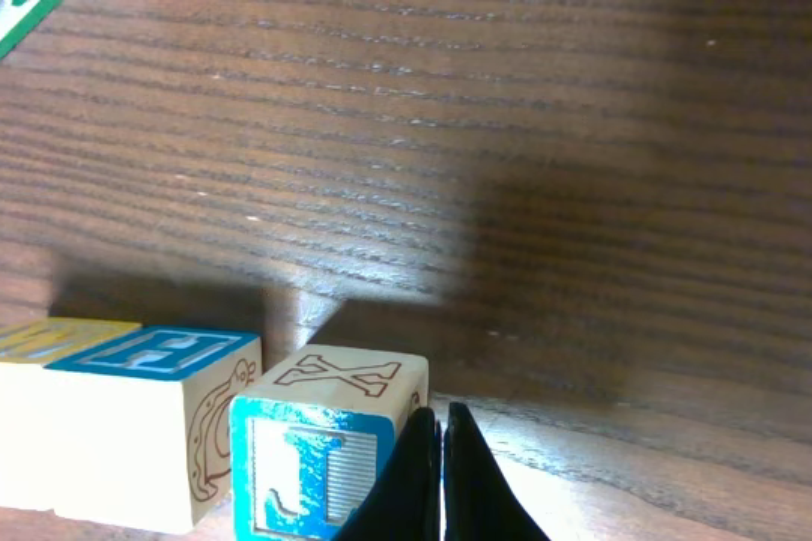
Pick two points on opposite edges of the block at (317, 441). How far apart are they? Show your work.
Real span ≈ 2.9 cm
Edge pixels: (231, 444), (395, 440)
Span in the image = sqrt((395 - 231)^2 + (444 - 440)^2) = 164 px
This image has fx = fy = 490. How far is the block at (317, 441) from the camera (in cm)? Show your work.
Depth = focal length * real span / span in the image = 490 * 2.9 / 164 = 8.7 cm
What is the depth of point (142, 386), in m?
0.087
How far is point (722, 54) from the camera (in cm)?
8.9
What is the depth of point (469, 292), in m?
0.104
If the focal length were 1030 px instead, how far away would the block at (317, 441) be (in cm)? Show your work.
Depth = focal length * real span / span in the image = 1030 * 2.9 / 164 = 18.2 cm
